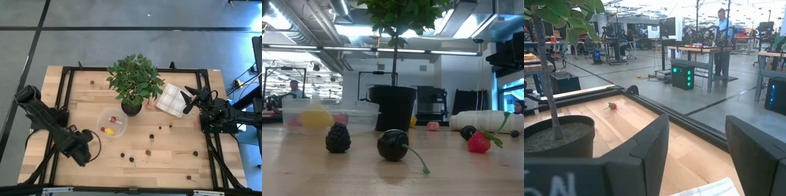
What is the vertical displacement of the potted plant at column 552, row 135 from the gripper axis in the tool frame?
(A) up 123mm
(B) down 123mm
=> B
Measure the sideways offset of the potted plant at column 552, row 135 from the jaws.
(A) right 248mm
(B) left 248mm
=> B
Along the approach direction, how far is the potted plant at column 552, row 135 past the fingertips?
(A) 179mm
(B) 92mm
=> A
